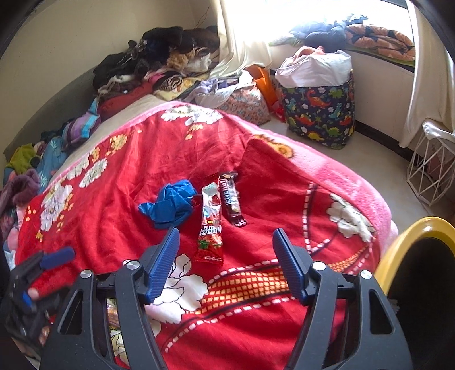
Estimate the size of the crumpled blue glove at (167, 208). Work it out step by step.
Real span ~ 7.1 cm
Edges: (151, 221), (195, 188)
Span in the image = sqrt((195 - 151)**2 + (221 - 188)**2) = 55 px
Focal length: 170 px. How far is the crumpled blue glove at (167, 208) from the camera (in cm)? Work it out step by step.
Distance = focal length * real span / span in the image = 170 * 7.1 / 55 = 21.9 cm
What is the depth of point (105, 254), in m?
0.177
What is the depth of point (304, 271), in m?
0.072
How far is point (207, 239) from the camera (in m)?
0.166
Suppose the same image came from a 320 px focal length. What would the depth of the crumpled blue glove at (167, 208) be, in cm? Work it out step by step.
Distance = focal length * real span / span in the image = 320 * 7.1 / 55 = 41.3 cm
